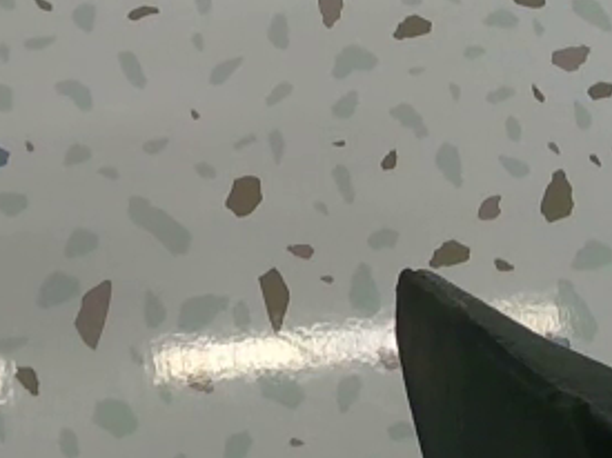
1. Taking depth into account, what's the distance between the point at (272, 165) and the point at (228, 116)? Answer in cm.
About 2.9 centimeters
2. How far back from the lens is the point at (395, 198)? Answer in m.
About 0.384 meters
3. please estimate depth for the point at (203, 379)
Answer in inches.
About 13.7 inches
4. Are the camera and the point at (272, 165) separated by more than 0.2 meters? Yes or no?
Yes
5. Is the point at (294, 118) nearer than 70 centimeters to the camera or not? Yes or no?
Yes
